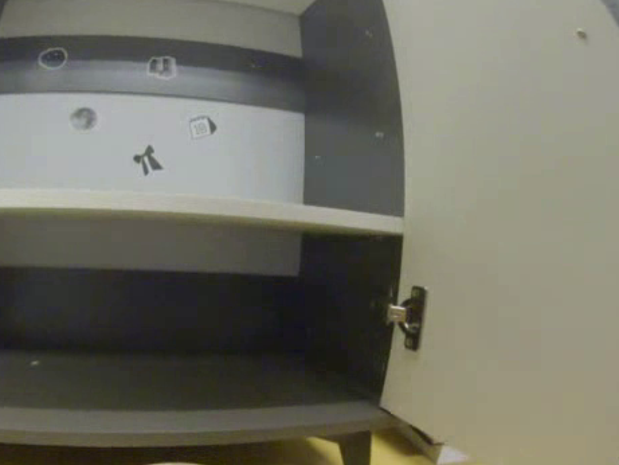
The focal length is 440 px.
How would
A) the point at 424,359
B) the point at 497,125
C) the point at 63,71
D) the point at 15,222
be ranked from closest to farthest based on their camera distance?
the point at 497,125 < the point at 424,359 < the point at 15,222 < the point at 63,71

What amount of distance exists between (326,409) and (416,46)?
436 millimetres

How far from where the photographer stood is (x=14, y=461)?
13.68 inches

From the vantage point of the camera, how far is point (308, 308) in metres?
0.595

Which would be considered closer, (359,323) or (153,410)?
(153,410)

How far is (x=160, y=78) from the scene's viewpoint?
1.941 feet

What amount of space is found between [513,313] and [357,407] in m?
0.208

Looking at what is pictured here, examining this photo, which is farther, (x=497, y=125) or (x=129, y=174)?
(x=129, y=174)

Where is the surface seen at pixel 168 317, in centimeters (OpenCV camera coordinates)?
(-19.1, 13.2, 55.2)

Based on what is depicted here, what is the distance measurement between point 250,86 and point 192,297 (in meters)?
0.390

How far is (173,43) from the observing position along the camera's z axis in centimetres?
60.3

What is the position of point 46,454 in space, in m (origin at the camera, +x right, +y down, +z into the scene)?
(-0.308, 0.308, 0.383)

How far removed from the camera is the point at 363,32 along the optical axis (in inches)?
20.46

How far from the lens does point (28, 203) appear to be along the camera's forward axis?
10.32 inches

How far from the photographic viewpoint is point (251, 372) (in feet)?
1.607

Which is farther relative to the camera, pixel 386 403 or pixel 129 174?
pixel 129 174

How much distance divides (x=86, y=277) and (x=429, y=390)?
17.24 inches

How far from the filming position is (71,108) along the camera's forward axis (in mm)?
530

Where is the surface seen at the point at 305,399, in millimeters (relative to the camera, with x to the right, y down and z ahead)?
(3, 197, 423)

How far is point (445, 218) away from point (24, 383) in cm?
44.8

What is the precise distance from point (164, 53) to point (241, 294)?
0.441 meters

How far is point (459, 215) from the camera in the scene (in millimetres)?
363

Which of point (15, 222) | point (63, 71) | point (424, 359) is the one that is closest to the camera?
point (424, 359)
